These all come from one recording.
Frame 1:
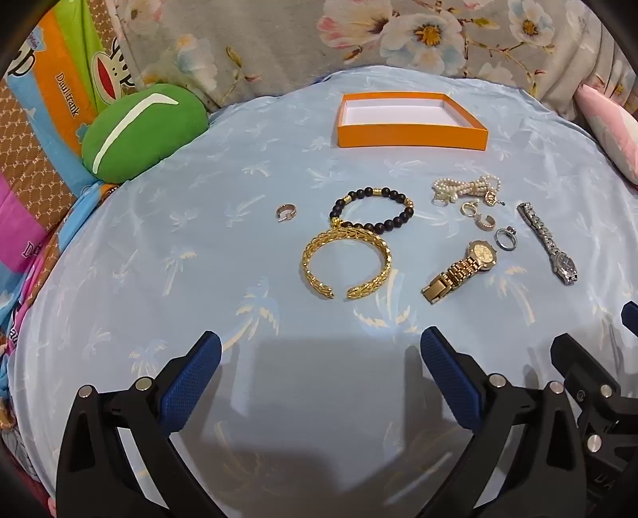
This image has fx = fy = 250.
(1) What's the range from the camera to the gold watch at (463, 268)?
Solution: 5.3 in
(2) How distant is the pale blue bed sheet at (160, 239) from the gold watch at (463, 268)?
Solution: 11.1 in
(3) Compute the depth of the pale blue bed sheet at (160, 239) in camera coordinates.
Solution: 9.0 in
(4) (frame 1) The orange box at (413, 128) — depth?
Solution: 10.2 in
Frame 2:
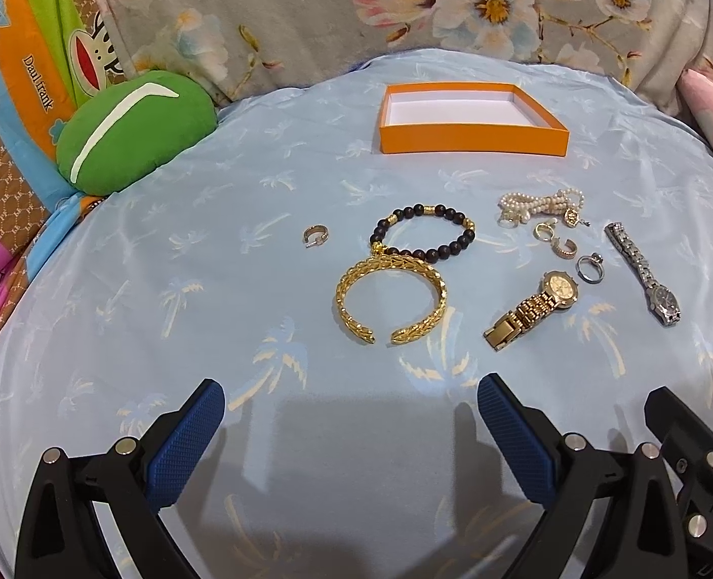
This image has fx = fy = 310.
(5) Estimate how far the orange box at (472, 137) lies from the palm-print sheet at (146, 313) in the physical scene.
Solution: 13.0 in
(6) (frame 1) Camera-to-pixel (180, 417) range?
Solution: 2.5 in
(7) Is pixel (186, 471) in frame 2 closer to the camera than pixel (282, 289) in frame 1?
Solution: Yes
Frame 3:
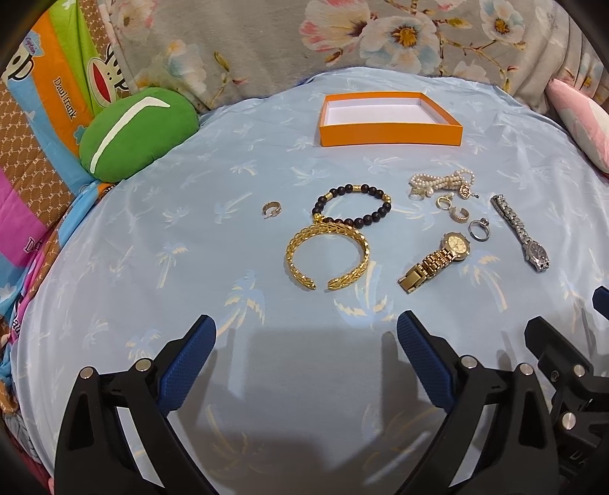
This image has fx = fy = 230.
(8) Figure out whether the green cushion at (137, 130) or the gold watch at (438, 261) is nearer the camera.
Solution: The gold watch
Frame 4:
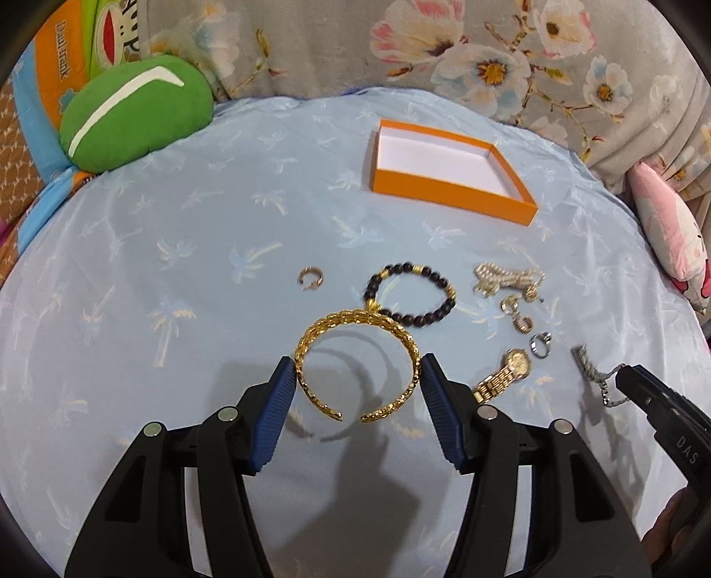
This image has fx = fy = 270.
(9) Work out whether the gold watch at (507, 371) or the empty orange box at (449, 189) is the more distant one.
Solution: The empty orange box
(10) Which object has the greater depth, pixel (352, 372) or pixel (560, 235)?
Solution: Pixel (560, 235)
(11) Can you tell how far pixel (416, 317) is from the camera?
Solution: 7.1 in
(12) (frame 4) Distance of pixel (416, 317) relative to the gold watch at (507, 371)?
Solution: 3.0 in
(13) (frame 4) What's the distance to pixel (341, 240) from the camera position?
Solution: 9.1 in
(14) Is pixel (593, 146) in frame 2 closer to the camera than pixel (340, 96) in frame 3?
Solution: Yes
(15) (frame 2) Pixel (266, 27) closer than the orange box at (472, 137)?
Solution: No
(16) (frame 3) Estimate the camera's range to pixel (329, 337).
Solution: 5.0 in
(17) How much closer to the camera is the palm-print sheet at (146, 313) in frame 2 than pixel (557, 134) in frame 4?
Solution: 10.6 in
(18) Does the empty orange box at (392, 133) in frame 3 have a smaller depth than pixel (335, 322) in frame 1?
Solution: No
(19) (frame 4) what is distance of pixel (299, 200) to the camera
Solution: 10.5 in
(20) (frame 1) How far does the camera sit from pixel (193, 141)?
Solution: 18.1 in
